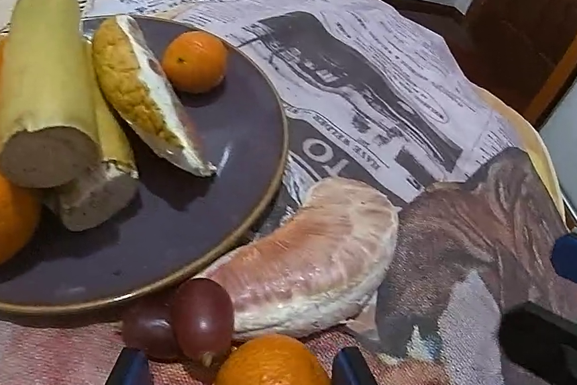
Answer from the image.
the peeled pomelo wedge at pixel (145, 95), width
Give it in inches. 0.9in
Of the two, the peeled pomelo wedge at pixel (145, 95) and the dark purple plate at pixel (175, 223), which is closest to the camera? the peeled pomelo wedge
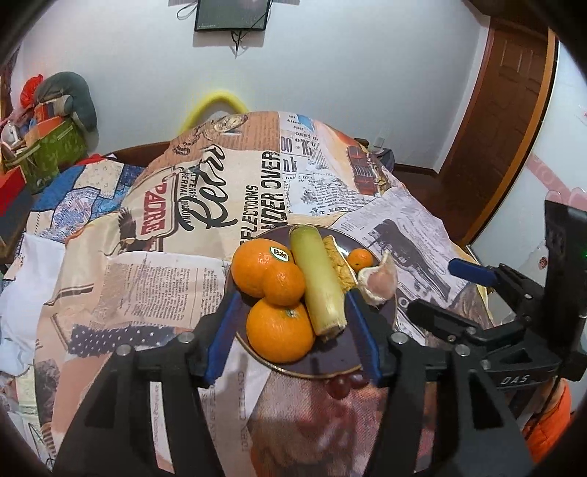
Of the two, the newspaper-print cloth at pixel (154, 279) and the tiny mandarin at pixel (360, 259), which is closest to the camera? the newspaper-print cloth
